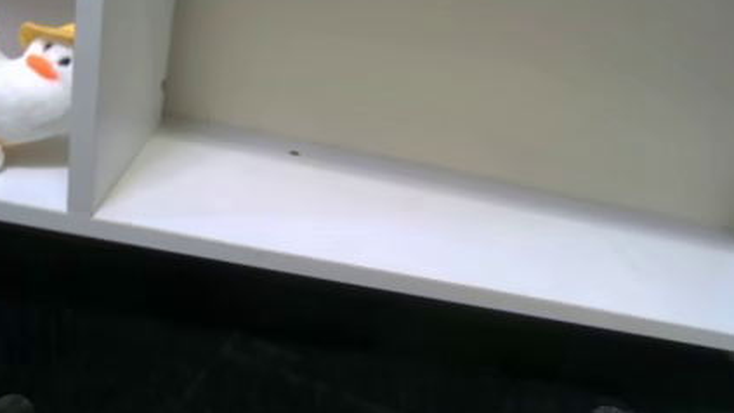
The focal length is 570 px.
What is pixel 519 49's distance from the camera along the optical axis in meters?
0.462

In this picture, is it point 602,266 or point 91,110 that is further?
point 602,266

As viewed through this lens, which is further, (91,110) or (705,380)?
(705,380)

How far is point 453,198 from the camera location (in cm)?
43.8

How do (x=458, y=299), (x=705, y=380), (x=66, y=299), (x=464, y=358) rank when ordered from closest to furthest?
(x=458, y=299), (x=66, y=299), (x=464, y=358), (x=705, y=380)

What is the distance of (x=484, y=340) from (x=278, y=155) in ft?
0.702

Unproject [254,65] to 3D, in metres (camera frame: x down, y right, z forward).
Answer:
(-0.111, -0.089, 0.445)

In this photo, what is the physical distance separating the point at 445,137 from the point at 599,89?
127 millimetres

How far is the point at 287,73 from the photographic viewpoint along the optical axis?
0.450m

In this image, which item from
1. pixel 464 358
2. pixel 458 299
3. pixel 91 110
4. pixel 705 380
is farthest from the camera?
pixel 705 380

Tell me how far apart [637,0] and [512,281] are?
0.258m

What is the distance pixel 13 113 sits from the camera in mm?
284

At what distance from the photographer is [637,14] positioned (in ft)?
1.512

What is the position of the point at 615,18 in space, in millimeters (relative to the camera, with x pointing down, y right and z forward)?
(-143, 187, 460)

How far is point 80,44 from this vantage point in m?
0.256

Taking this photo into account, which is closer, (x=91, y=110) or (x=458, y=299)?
(x=91, y=110)

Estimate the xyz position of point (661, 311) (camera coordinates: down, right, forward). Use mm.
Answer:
(65, 179, 363)

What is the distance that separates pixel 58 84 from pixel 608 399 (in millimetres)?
410

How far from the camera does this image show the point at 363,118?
1.548ft

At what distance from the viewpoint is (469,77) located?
0.467 meters

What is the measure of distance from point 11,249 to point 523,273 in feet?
1.192

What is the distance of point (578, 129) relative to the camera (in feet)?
1.621

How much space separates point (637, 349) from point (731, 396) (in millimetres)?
70
